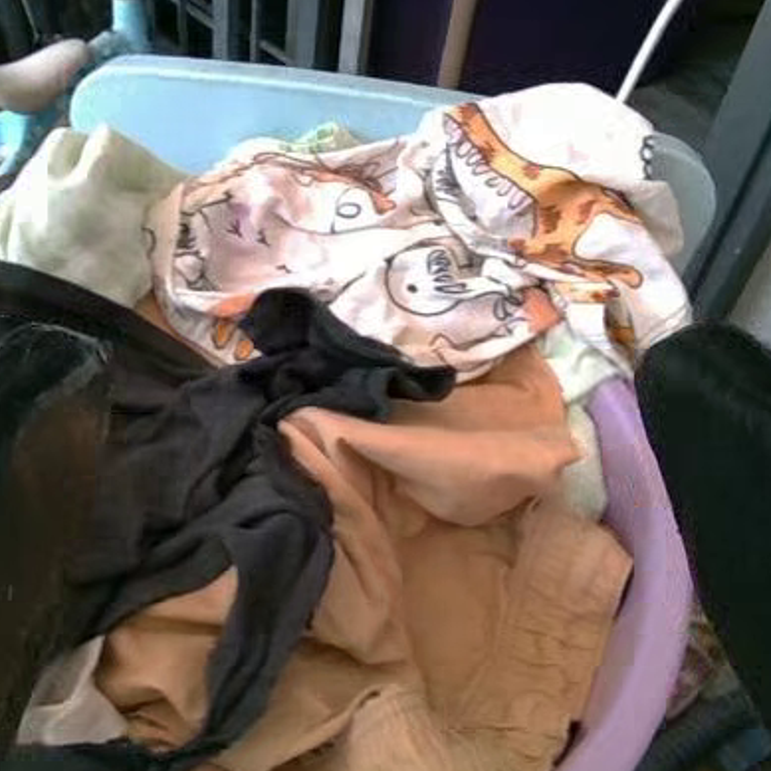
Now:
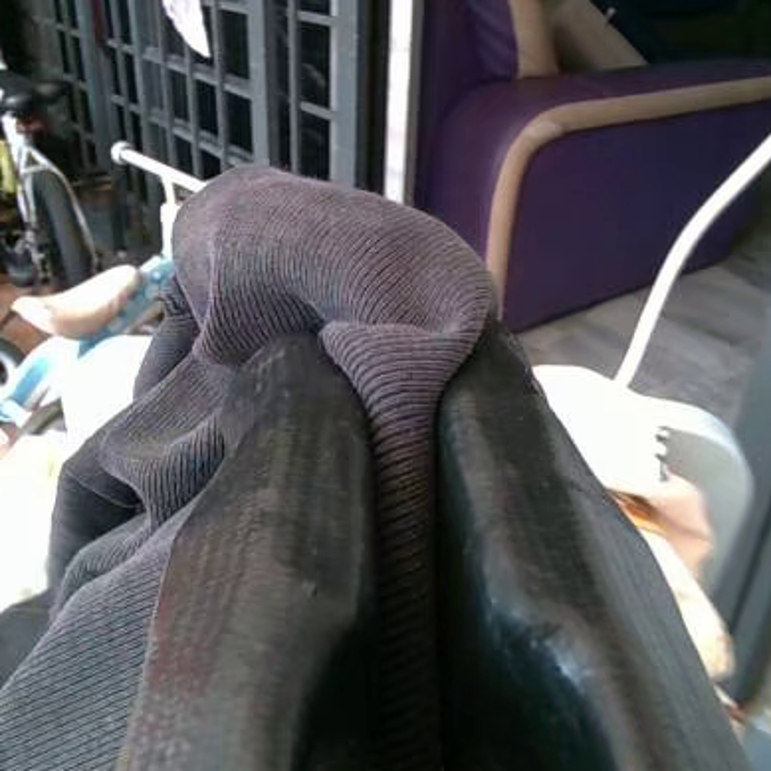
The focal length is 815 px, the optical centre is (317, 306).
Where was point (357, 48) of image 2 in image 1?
out of view
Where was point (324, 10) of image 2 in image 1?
out of view
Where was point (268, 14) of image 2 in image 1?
out of view
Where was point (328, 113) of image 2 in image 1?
out of view
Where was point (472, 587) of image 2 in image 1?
on the gripper
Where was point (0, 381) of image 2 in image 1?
out of view
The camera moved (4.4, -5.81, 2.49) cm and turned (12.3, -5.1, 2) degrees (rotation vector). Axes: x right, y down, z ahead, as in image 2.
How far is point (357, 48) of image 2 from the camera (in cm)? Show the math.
Match in image 1: out of view, so can't triangulate
Depth ~ 122.6 cm
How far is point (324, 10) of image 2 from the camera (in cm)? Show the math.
Match in image 1: out of view, so can't triangulate
Depth ~ 125.1 cm
